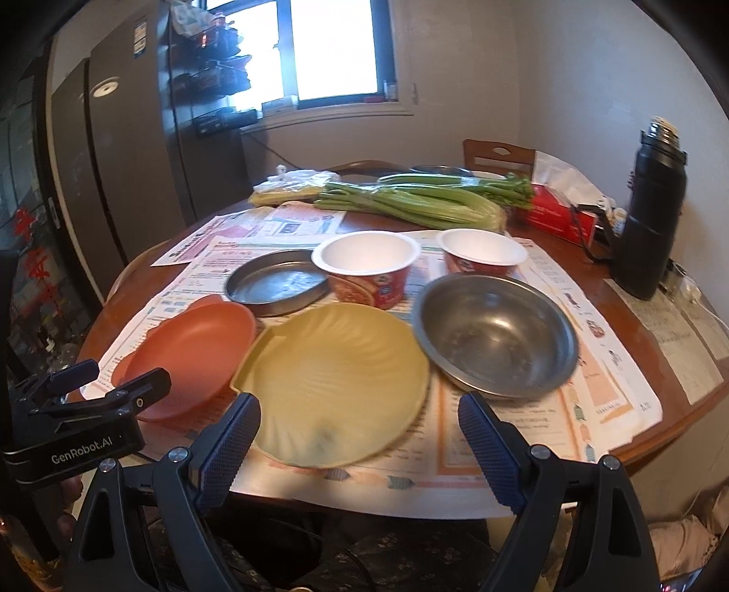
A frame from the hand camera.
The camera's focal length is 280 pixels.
How far away from the viewer does pixel (227, 267) sit?
A. 0.394m B. 0.800m

A

distance pixel (235, 99) and pixel (227, 267)
A. 5.792m B. 2.778m C. 0.639m D. 1.333m

D

depth from camera for pixel (235, 99)
A. 1.021m B. 0.499m

A

Can you tell how far pixel (236, 287) is from the camera?
A. 0.201m B. 0.333m C. 0.553m

B

